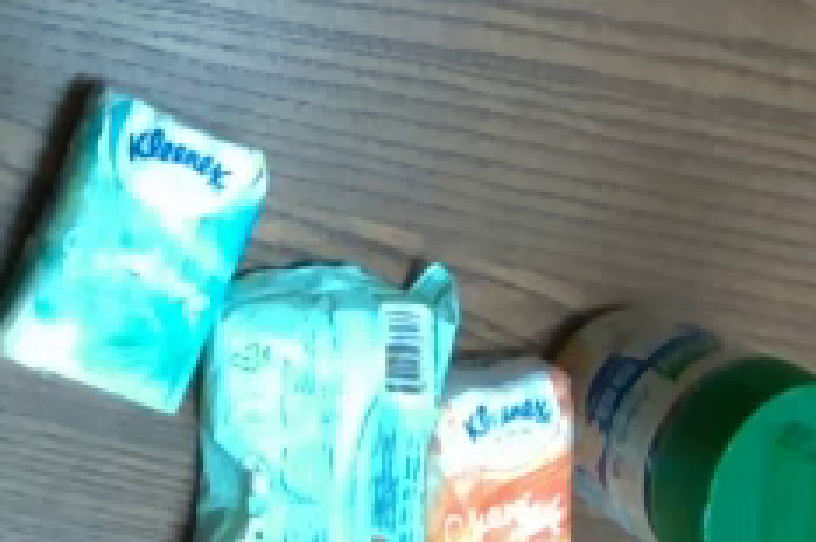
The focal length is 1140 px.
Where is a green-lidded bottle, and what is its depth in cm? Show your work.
Pixel: (730, 445)
Opposite edges: (645, 541), (763, 358)
Size in the image = √((763 - 645)² + (541 - 358)²) = 218 px
Physical size ≈ 6.1 cm
Depth = focal length × physical size / size in the image = 1140 × 6.1 / 218 = 31.9 cm
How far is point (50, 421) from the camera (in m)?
0.323
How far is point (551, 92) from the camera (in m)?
0.366
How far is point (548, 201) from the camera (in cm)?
37.0
